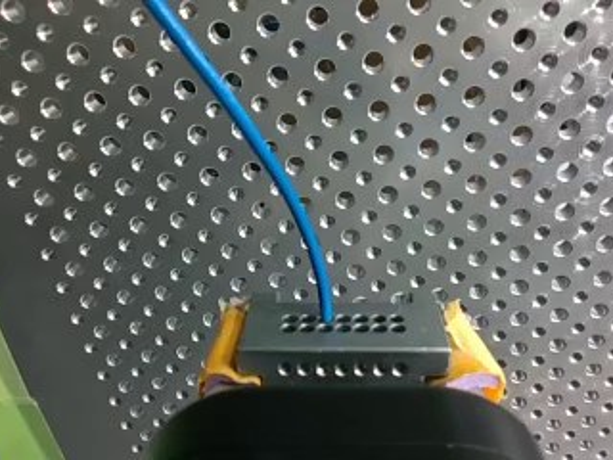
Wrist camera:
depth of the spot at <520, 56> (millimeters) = 234
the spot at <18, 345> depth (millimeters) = 324
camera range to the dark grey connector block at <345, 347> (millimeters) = 107
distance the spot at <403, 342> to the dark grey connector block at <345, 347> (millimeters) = 11
